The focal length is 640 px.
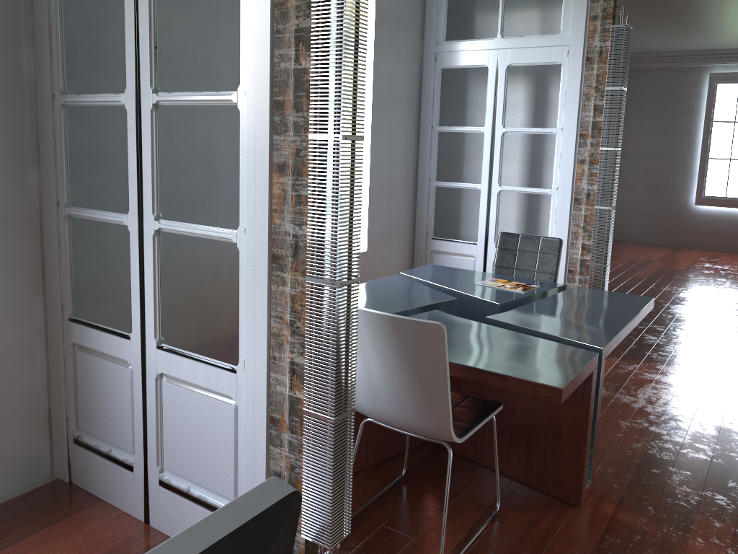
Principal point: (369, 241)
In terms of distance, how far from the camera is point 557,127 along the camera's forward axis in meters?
4.50

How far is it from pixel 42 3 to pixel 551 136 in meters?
3.61

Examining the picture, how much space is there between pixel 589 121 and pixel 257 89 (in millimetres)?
3118

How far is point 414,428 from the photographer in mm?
2231

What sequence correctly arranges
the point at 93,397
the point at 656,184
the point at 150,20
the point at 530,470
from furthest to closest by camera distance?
the point at 656,184 → the point at 530,470 → the point at 93,397 → the point at 150,20

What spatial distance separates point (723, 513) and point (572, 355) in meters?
0.95

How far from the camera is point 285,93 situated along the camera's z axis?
1807 mm

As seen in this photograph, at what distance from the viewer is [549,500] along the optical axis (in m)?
2.71

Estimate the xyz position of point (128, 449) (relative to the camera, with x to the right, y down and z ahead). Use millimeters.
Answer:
(-934, 809, 2479)

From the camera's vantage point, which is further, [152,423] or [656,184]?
[656,184]

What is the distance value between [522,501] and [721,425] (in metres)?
1.55

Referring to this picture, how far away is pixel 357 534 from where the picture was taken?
2432 mm

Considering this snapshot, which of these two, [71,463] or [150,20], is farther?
[71,463]

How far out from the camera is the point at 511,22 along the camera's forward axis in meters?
4.96

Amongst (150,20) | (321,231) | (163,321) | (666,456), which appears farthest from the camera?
(666,456)

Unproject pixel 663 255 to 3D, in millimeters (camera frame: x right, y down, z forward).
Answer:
(4250, 208, 9213)

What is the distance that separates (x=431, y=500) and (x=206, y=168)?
1.66 meters

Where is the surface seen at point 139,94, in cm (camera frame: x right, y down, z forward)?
(-79, -51, 219)

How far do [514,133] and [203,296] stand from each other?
11.5 ft

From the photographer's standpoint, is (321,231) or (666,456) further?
(666,456)

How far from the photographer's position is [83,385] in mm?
2604

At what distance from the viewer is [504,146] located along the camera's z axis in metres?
5.10

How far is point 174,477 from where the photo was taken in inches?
92.4
